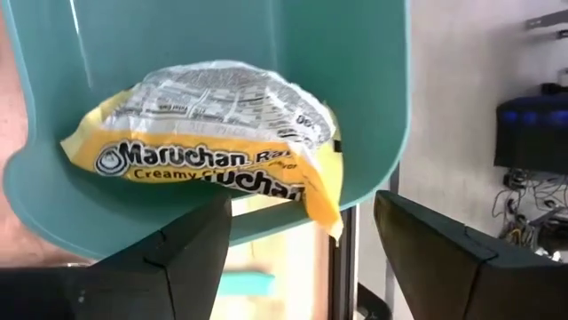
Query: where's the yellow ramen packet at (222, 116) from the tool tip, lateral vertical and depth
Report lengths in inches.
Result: Go 1.5 in to the left, 1.1 in up and 1.2 in forward.
